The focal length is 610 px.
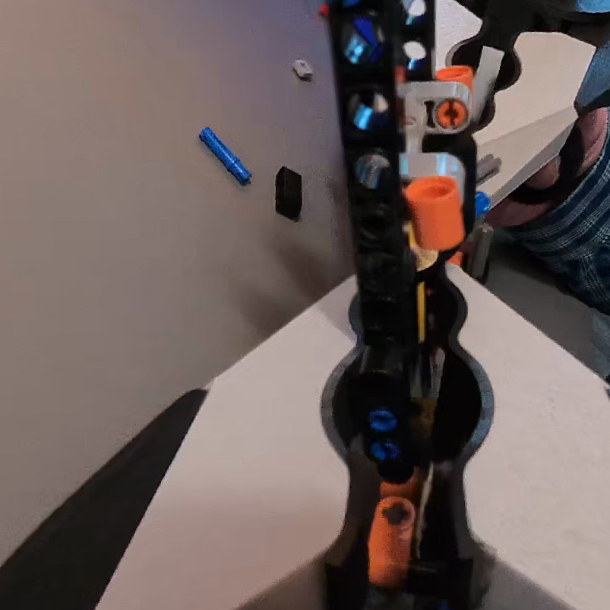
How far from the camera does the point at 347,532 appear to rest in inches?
2.79

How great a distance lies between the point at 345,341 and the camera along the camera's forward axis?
106mm

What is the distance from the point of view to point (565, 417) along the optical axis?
0.273ft

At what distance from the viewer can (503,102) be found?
0.17 metres

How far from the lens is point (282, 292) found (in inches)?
8.86

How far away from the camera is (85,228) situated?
0.629 feet
